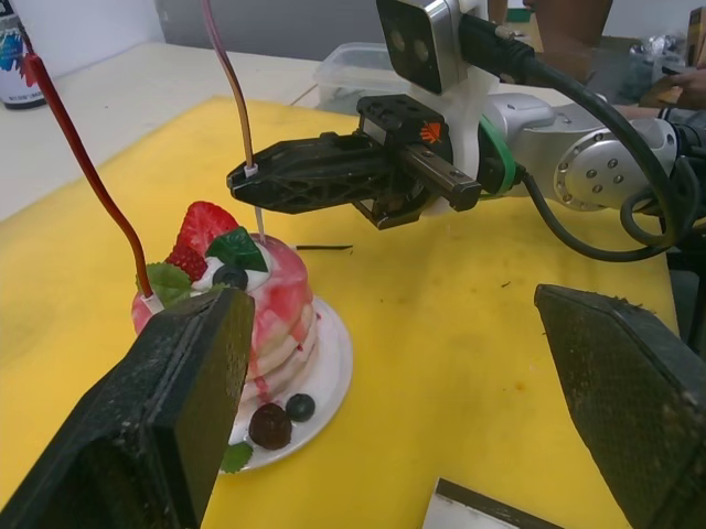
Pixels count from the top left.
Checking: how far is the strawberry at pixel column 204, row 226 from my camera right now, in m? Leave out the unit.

0.204

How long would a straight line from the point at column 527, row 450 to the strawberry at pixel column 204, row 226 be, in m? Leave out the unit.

0.186

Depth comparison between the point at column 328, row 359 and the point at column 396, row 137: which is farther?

point at column 328, row 359

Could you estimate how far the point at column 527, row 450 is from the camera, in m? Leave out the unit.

0.204

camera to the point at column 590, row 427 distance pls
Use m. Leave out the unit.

0.081

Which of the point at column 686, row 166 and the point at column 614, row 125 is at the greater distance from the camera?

point at column 686, row 166

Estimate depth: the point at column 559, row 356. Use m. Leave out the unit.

0.092

